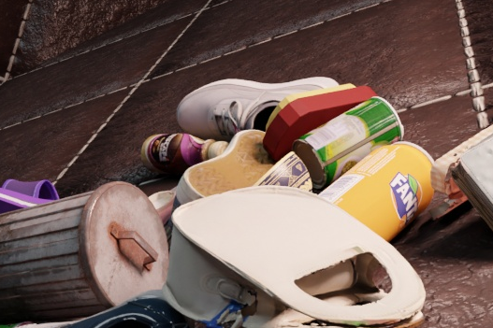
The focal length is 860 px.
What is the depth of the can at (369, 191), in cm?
84.3
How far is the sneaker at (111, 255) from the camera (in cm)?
100.1
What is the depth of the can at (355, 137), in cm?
103.5
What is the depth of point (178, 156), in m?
1.223
